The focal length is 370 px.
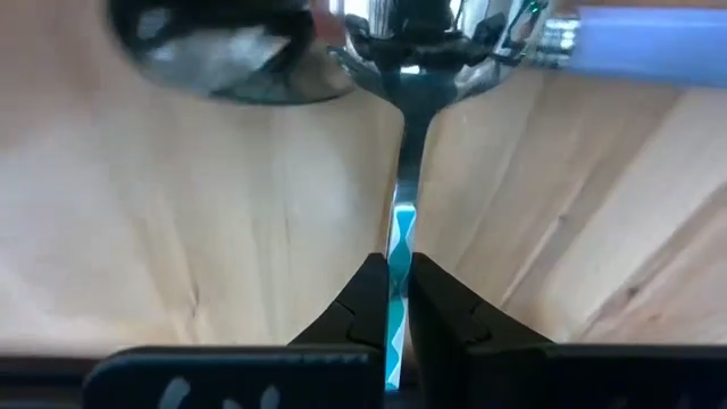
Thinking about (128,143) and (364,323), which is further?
(128,143)

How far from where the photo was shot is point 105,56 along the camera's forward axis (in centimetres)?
7.8

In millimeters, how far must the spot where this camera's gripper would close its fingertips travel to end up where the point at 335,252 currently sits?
24

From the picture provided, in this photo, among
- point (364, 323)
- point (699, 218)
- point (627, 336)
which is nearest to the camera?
point (364, 323)

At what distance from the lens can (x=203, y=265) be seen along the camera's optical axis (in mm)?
124

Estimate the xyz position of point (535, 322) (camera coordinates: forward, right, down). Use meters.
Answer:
(0.153, 0.071, 0.048)

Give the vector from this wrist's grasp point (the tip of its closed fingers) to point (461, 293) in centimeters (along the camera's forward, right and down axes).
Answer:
(-3.2, 1.0, -0.1)

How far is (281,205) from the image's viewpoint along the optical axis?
10.7 centimetres

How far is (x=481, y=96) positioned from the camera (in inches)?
3.38

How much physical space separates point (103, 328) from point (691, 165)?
0.695 feet

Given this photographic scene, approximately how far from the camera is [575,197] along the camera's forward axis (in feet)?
0.352

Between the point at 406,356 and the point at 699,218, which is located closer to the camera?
the point at 699,218

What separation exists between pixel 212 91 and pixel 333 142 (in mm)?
30

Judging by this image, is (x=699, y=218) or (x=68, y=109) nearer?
(x=68, y=109)

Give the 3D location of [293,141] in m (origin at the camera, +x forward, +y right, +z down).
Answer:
(0.093, -0.018, -0.017)

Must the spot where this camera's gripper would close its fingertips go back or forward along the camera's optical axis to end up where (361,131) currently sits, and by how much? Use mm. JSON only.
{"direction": "back", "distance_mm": 18}

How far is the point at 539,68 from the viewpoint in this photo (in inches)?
3.22

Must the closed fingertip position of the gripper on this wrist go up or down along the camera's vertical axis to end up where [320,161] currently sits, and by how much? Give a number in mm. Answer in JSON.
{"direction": "up", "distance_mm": 31}

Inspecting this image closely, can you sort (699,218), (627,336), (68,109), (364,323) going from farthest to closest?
(627,336)
(699,218)
(68,109)
(364,323)

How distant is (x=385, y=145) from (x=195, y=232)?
0.213ft

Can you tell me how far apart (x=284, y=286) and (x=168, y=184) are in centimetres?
5.4

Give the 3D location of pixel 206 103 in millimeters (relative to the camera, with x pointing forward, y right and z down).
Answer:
(86, -37, -24)

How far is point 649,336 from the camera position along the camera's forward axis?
0.537 ft

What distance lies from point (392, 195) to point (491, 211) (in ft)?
0.102

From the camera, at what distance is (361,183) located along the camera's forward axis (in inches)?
4.02

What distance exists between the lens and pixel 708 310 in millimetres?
150

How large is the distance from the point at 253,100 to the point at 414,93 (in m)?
0.035
